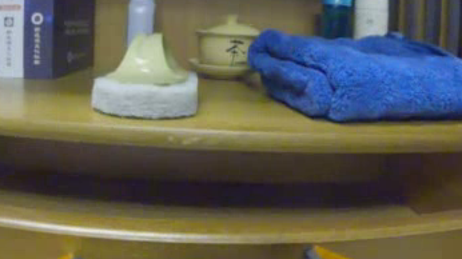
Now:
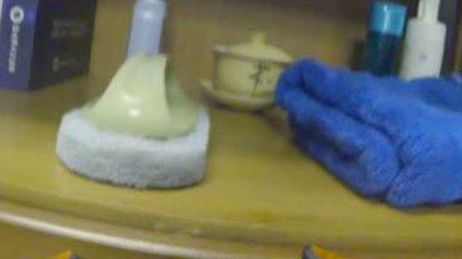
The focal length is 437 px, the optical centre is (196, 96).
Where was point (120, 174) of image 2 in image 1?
[140, 110]
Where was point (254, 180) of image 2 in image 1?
[234, 113]
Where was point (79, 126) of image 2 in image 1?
[107, 82]
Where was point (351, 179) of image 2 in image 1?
[303, 106]
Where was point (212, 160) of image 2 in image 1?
[203, 104]
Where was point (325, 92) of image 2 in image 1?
[280, 50]
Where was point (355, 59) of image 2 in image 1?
[316, 29]
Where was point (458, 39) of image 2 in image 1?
[399, 4]
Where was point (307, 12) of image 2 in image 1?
out of view
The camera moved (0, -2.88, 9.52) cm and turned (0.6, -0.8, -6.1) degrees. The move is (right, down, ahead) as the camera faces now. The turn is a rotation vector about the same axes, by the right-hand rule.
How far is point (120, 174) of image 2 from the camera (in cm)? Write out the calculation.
Match in image 1: (140, 110)
Lens distortion: too large to triangulate
Depth by eye ~ 18.3 cm
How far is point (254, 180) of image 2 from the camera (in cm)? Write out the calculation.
Match in image 1: (234, 113)
Lens distortion: too large to triangulate
Depth by eye ~ 21.4 cm
